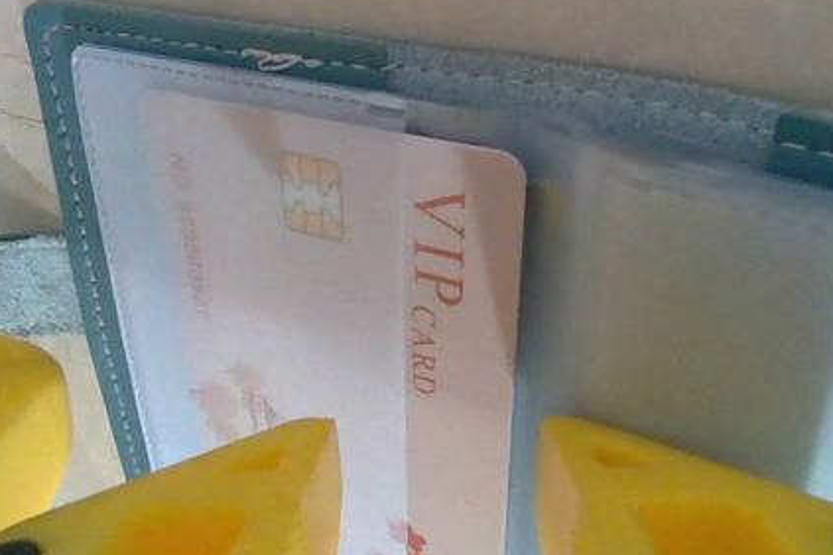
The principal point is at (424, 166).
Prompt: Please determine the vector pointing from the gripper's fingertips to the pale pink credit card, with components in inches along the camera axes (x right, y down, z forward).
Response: (-0.5, -0.9, 0.2)

